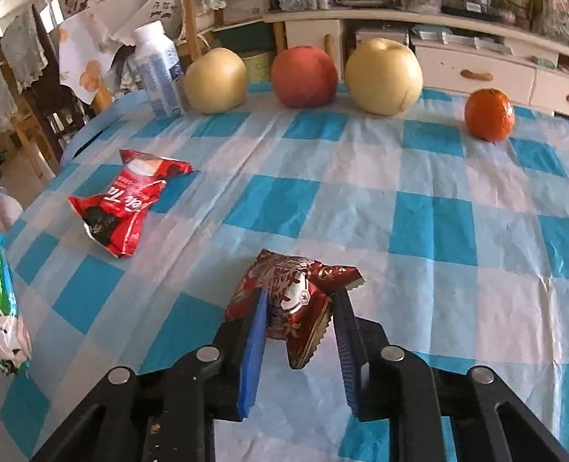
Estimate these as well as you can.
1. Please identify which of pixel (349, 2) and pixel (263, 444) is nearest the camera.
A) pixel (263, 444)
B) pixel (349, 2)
A) pixel (263, 444)
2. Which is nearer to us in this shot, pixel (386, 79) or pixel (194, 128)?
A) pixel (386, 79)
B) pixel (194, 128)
A) pixel (386, 79)
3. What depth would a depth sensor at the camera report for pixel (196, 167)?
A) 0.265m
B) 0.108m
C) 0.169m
A) 0.265m
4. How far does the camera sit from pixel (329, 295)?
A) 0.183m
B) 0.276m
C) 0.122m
C) 0.122m
